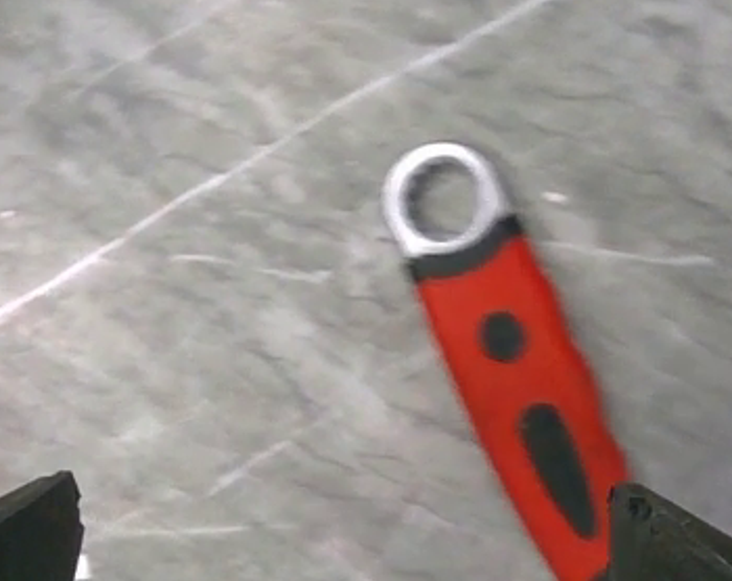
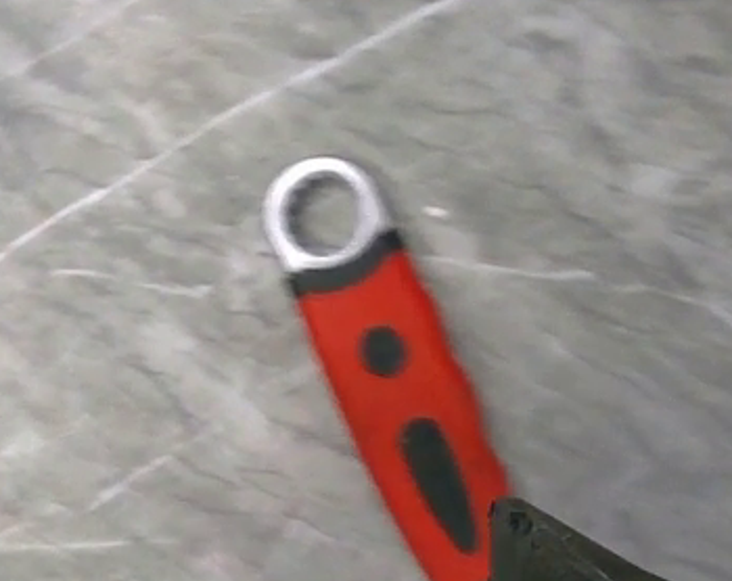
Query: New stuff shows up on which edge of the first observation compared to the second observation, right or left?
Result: left
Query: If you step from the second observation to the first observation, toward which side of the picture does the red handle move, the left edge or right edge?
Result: right edge
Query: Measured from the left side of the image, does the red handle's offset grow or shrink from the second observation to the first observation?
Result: grow
